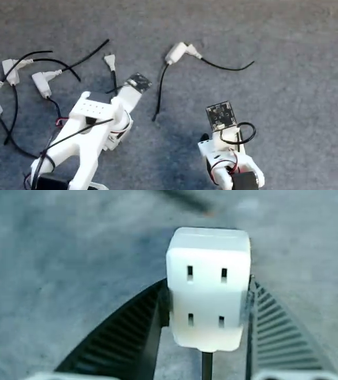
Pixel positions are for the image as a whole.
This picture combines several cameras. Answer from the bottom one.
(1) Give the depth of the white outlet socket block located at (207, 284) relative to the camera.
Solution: Approximately 12.9 cm.
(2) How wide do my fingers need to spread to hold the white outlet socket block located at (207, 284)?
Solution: Approximately 3.3 cm.
